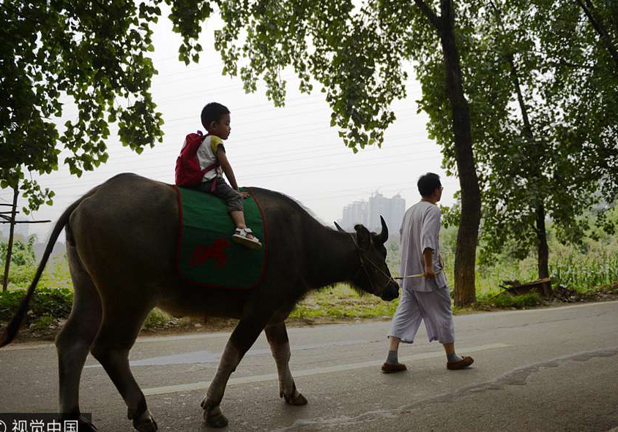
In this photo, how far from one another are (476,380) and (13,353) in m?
5.17

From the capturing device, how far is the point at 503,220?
16.7 meters

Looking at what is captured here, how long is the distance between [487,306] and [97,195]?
37.0ft

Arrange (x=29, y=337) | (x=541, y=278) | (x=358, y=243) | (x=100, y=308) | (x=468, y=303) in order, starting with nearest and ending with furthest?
(x=100, y=308)
(x=358, y=243)
(x=29, y=337)
(x=468, y=303)
(x=541, y=278)

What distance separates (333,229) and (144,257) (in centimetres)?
187

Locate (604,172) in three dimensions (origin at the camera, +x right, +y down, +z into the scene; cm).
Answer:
(1161, -170, 2010)

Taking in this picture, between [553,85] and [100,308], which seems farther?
[553,85]

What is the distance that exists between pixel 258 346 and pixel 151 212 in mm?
4085

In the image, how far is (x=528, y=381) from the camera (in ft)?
17.4

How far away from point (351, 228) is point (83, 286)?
252cm

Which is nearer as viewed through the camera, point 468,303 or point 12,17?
point 12,17

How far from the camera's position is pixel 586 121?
60.6 feet

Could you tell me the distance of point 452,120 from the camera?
1411cm

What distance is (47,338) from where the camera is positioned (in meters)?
6.84

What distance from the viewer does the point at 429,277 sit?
5.79 m

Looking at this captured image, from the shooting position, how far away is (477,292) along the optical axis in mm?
17216

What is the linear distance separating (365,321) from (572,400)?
5.74 m

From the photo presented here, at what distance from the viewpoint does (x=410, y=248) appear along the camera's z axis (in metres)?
6.13

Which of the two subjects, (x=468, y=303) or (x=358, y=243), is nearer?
(x=358, y=243)

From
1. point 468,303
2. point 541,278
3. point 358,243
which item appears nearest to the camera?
point 358,243

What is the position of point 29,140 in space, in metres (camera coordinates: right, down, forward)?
(-4.07, -1.10, 7.46)

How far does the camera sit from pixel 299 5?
38.8 ft

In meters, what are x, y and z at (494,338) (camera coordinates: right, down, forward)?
(2.90, 1.91, 8.00)
